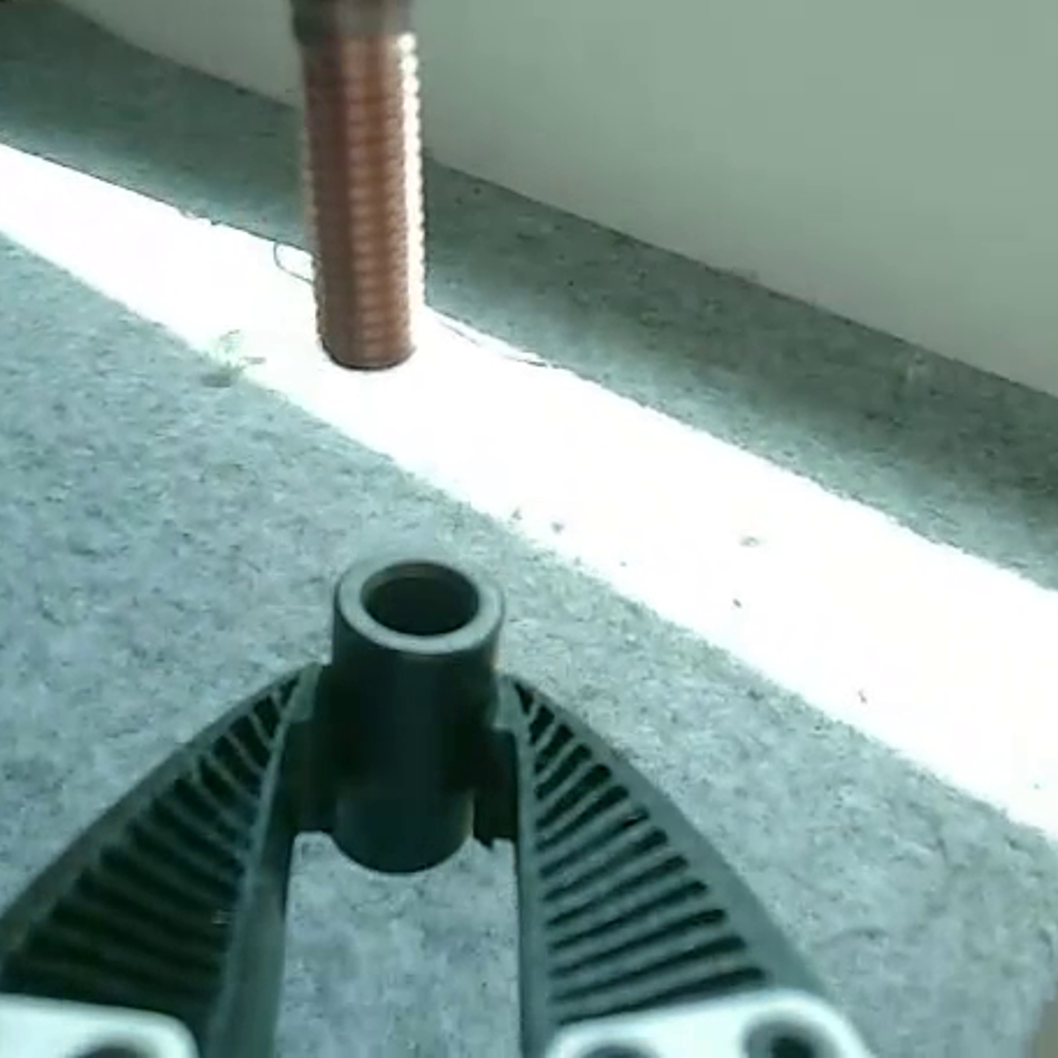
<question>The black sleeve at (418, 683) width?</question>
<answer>~1.8cm</answer>
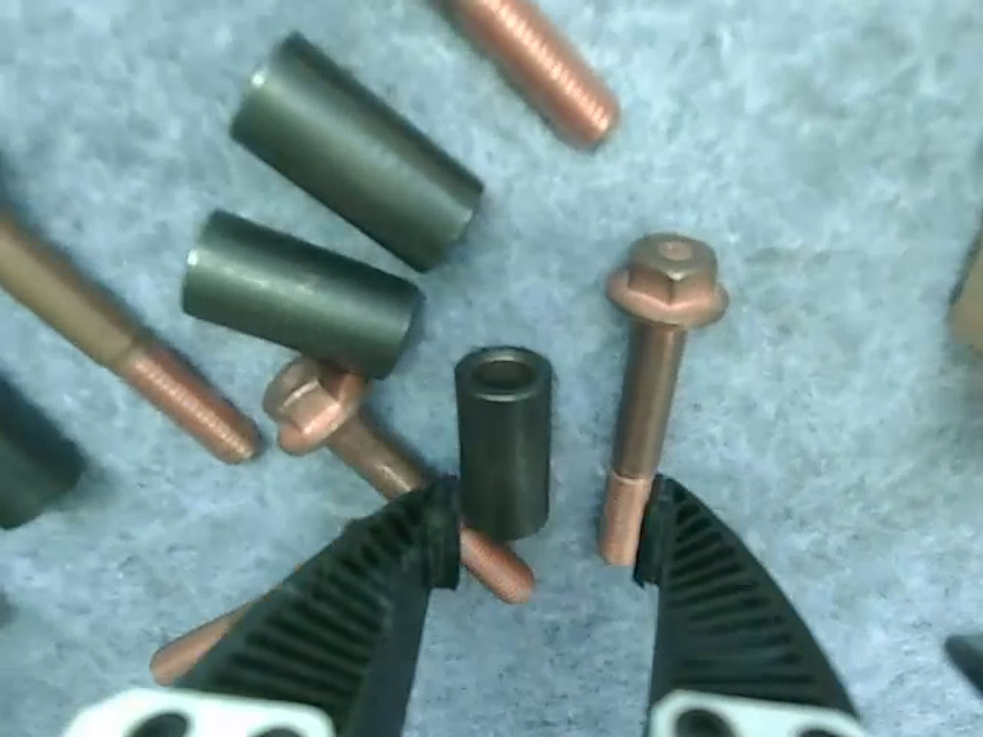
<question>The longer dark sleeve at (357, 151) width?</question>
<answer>~1.7cm</answer>
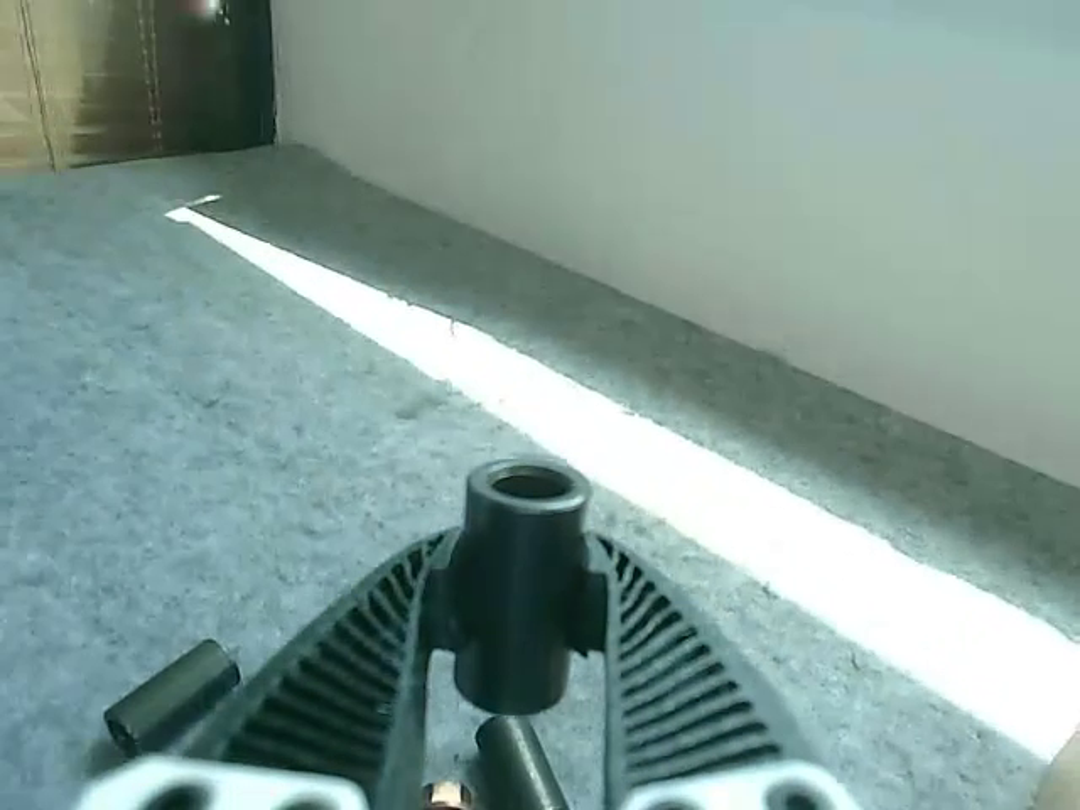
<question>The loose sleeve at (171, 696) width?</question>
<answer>~1.8cm</answer>
